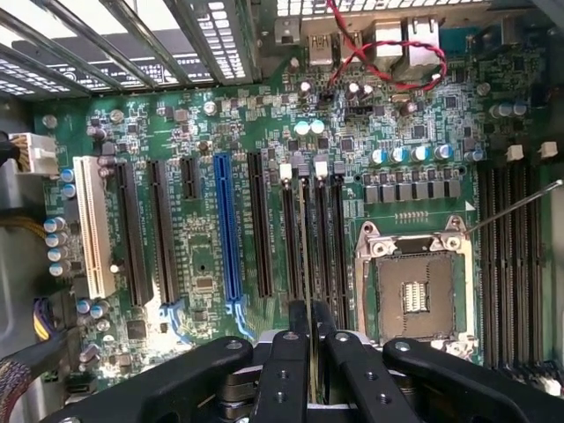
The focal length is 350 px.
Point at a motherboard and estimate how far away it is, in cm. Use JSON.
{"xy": [206, 209], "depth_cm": 22.2}
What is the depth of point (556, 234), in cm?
22.3
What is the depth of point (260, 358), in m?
0.106
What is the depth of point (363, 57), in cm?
20.1
